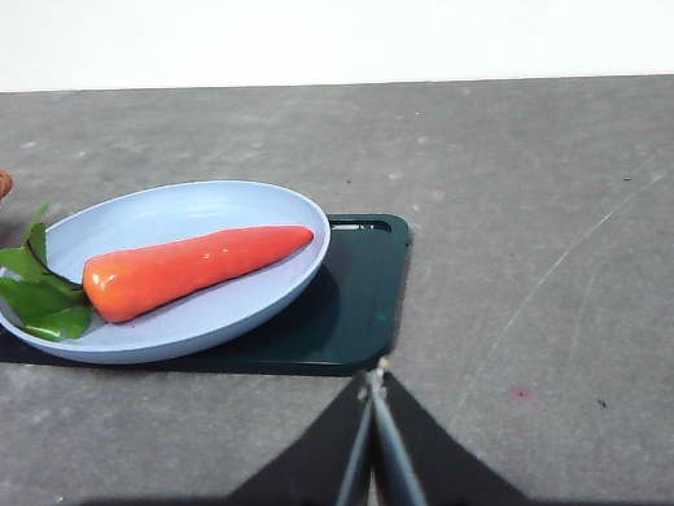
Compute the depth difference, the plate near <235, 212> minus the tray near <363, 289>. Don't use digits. eight centimetres
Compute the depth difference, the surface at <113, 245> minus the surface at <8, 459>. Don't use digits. fourteen centimetres
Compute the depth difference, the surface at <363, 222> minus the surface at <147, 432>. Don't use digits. fourteen centimetres
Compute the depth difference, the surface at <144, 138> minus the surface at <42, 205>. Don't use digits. thirteen centimetres
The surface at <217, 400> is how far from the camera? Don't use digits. thirty centimetres
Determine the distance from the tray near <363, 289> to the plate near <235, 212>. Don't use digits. thirteen centimetres
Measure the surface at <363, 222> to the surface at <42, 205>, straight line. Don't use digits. twenty-eight centimetres
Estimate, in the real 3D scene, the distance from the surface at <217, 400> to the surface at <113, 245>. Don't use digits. seventeen centimetres
